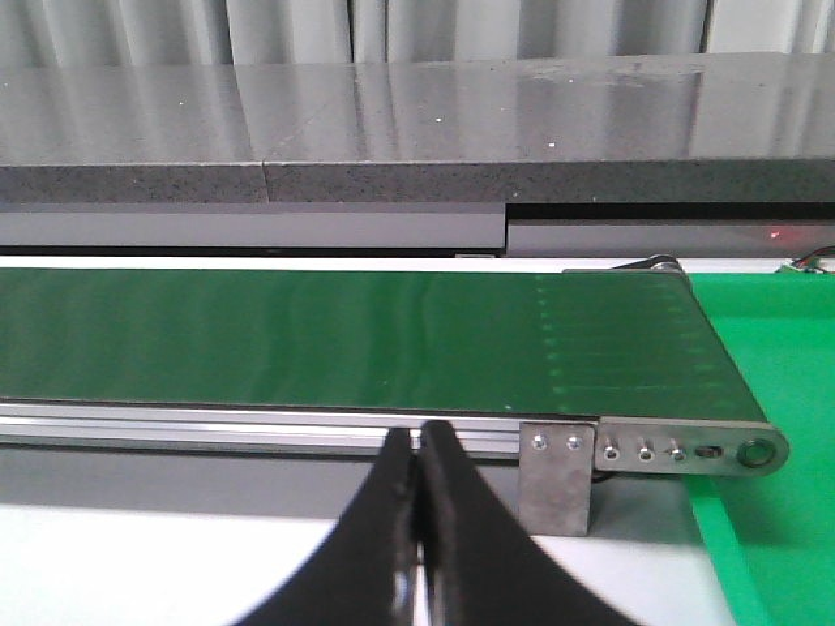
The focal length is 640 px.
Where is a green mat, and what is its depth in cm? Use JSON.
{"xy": [769, 390], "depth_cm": 41.6}
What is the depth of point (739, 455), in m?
0.287
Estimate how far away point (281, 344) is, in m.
0.360
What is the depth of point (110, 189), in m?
0.617
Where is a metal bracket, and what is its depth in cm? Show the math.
Position in the image: (560, 476)
Endpoints: (520, 478), (592, 479)
Apparent span = √((592 - 520)² + (479 - 478)²) = 72 px
Actual span ≈ 3.3 cm
Depth = focal length × actual span / apparent span = 640 × 3.3 / 72 = 29.3 cm
